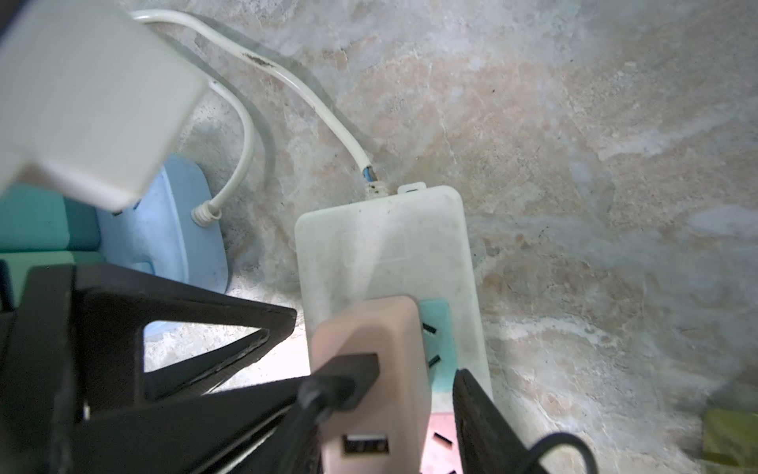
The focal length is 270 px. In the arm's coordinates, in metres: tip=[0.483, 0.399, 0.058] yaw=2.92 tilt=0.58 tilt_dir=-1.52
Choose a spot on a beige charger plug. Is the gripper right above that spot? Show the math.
Beige charger plug: at (372, 438)
Where the gripper would land: (386, 386)
Offset right in the image: about 0.001 m
Offset up in the image: about 0.000 m
Image right, in the arm's axes = (cos(yaw), sin(yaw)) = (cos(2.92), sin(2.92)) = (-0.976, 0.220)
Image up, in the arm's axes = (-sin(yaw), cos(yaw)) = (-0.220, -0.976)
Move = offset right * image right + offset up * image up = 0.001 * (-0.976, 0.220) + 0.000 * (-0.220, -0.976) = (-0.001, 0.000) m
Goal = tip + move = (0.483, 0.399) + (-0.001, 0.000) = (0.482, 0.399) m
Distance to move = sqrt((-0.001)^2 + 0.000^2) = 0.001 m
Lined up (within 0.02 m)? 0.001 < 0.02, so yes
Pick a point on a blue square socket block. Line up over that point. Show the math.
Blue square socket block: at (432, 308)
Where the gripper would land: (386, 386)
Offset right in the image: about 0.016 m
Offset up in the image: about 0.023 m
Image right, in the arm's axes = (cos(yaw), sin(yaw)) = (cos(2.92), sin(2.92)) = (-0.976, 0.220)
Image up, in the arm's axes = (-sin(yaw), cos(yaw)) = (-0.220, -0.976)
Move = offset right * image right + offset up * image up = 0.016 * (-0.976, 0.220) + 0.023 * (-0.220, -0.976) = (-0.021, -0.019) m
Goal = tip + move = (0.483, 0.399) + (-0.021, -0.019) = (0.462, 0.380) m
Distance to move = sqrt((-0.021)^2 + (-0.019)^2) = 0.028 m
Lined up before moving (within 0.02 m)? 0.028 >= 0.02, so no
